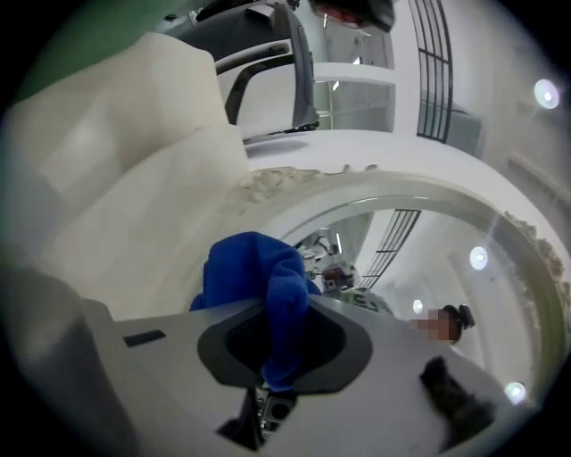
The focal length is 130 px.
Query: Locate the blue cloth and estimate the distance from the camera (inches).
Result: (254,267), 4 in
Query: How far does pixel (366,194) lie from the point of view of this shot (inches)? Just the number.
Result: 8
